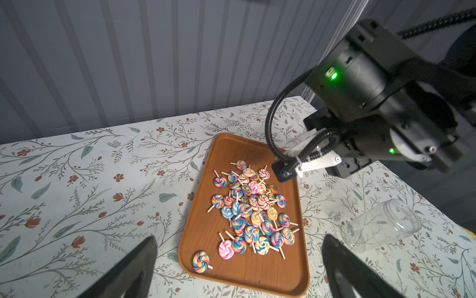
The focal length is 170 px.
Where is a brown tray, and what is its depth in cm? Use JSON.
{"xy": [271, 274], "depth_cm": 27.6}
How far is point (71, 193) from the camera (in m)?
0.283
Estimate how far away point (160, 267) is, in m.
0.250
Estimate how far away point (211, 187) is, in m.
0.350
